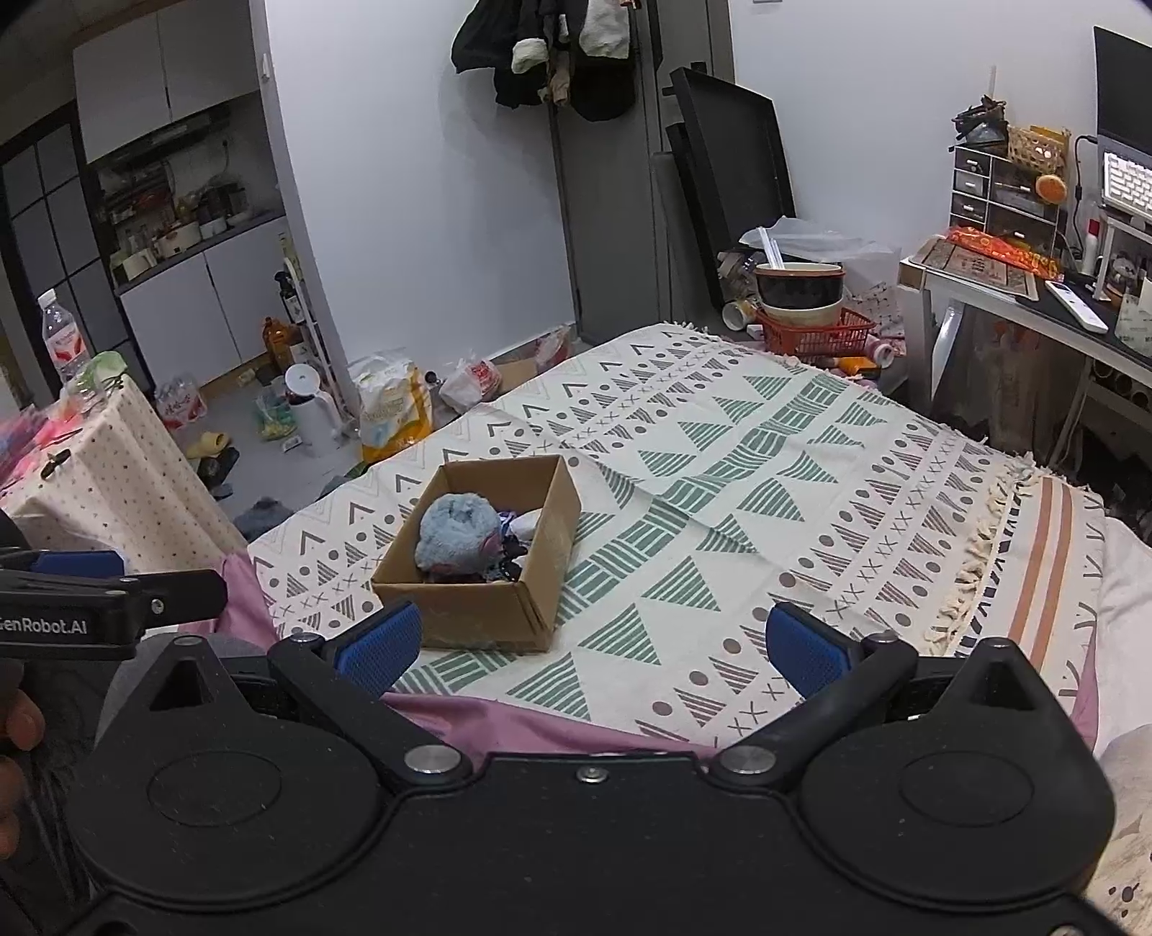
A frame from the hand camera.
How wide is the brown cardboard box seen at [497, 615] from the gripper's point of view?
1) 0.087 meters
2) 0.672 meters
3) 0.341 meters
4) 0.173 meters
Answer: 4
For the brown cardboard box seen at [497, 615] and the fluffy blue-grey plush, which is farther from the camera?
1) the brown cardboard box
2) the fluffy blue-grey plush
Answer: 2
